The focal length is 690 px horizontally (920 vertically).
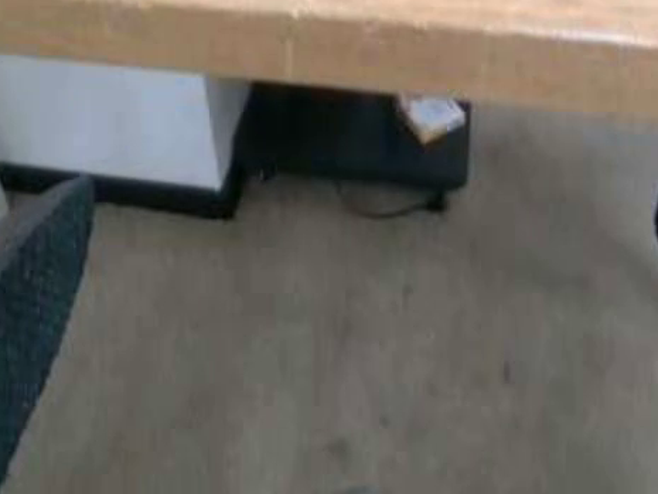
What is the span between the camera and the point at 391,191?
1.219 meters

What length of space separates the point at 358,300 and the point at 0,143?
676mm

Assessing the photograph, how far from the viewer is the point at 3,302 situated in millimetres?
88

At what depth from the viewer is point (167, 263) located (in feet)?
3.751

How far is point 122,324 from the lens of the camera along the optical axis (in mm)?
1074

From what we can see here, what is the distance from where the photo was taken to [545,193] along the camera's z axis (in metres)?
1.201

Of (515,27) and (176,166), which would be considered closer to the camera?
(515,27)

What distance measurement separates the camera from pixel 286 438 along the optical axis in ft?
3.137

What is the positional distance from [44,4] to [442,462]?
0.791 metres

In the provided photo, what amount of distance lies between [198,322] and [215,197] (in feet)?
0.602

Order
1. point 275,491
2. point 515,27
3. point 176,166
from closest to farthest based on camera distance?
point 515,27 → point 275,491 → point 176,166

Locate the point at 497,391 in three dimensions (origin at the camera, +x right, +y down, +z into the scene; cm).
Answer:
(23.4, 15.1, 98.6)

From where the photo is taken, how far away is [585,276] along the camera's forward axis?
109.6 centimetres

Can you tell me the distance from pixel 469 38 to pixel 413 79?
1.9cm

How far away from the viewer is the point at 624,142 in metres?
1.274

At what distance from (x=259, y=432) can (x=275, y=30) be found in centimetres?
79.3

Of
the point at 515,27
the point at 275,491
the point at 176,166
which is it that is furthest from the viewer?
the point at 176,166

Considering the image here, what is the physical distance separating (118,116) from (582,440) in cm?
79.3

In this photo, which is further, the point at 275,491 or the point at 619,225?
the point at 619,225

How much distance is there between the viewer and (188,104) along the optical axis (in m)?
1.079

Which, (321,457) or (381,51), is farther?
(321,457)

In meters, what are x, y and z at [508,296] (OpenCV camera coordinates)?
(0.276, 0.057, 1.080)

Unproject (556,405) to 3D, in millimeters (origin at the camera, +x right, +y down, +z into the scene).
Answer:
(311, 162, 968)
